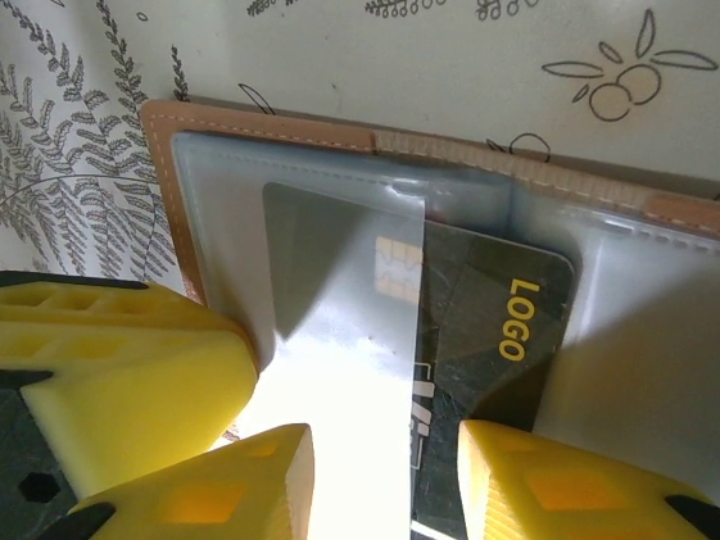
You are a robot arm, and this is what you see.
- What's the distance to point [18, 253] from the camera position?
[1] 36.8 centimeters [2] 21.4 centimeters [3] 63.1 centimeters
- [2] 21.4 centimeters
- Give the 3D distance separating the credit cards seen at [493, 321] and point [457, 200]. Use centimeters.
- 2.1 centimeters
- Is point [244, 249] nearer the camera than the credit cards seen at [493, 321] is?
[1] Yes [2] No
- [2] No
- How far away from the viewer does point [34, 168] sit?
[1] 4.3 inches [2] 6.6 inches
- [2] 6.6 inches
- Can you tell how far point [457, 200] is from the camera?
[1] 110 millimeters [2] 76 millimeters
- [2] 76 millimeters
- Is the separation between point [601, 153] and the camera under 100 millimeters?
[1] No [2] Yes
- [2] Yes
